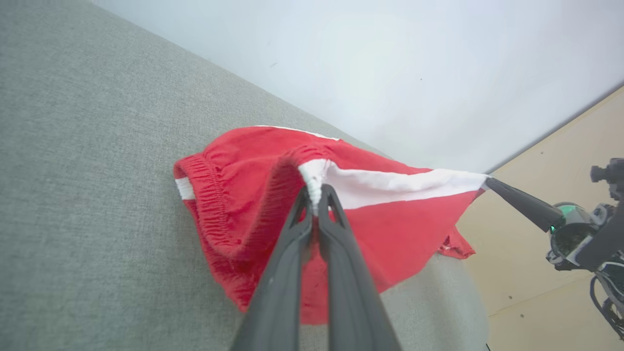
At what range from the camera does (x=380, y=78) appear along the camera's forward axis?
65.8cm

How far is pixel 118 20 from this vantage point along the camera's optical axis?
0.889 feet

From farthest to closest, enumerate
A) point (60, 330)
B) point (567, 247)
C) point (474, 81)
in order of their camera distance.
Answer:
point (474, 81)
point (567, 247)
point (60, 330)

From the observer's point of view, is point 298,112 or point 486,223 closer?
point 298,112

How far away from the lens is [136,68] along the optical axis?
0.770 feet

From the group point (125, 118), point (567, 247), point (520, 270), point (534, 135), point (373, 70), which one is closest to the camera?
point (125, 118)

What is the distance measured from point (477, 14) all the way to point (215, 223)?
0.798 m

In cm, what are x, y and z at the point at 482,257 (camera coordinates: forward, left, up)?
(109.3, -80.8, -34.2)

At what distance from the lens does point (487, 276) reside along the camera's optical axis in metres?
1.069

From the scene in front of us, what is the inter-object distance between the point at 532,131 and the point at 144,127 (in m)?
1.503

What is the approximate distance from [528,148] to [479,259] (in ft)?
1.964

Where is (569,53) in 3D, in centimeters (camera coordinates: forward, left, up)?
(75.2, -88.9, 46.0)

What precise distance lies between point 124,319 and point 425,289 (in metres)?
0.386

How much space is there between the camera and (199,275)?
0.540ft

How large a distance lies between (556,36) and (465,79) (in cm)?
31.2

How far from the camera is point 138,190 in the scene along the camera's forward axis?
0.545ft

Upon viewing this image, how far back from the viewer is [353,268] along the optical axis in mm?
65

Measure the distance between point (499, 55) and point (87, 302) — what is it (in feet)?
3.345

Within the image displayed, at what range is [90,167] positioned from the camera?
15.3 centimetres

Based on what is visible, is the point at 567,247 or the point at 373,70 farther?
the point at 373,70

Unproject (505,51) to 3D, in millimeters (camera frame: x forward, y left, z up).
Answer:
(691, -592, 414)

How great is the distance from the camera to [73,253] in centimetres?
12.6

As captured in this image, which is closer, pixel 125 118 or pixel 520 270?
pixel 125 118
